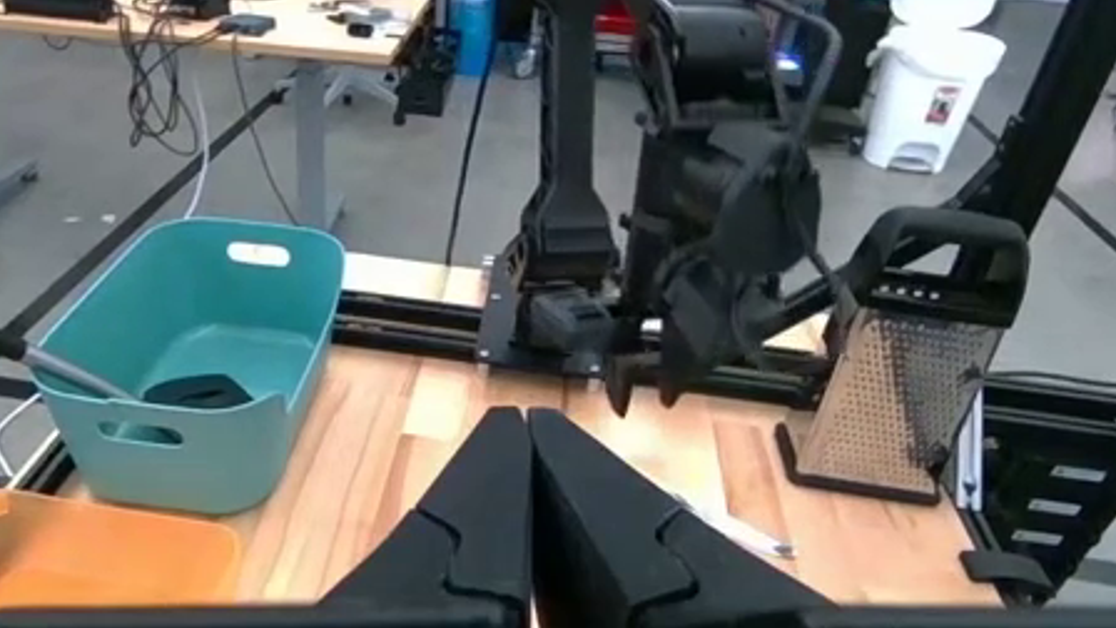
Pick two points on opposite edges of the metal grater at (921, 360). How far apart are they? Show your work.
Physical size ~ 12.1 cm
Edge pixels: (835, 326), (979, 383)
Apparent size = sqrt((979 - 835)**2 + (383 - 326)**2) = 155 px
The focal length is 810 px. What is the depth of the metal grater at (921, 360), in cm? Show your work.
Distance from the camera = focal length * physical size / apparent size = 810 * 12.1 / 155 = 63.2 cm
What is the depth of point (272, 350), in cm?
79.1
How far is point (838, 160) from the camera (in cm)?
363.4
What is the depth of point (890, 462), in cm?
67.5
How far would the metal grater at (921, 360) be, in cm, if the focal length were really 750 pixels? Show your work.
Distance from the camera = focal length * physical size / apparent size = 750 * 12.1 / 155 = 58.5 cm
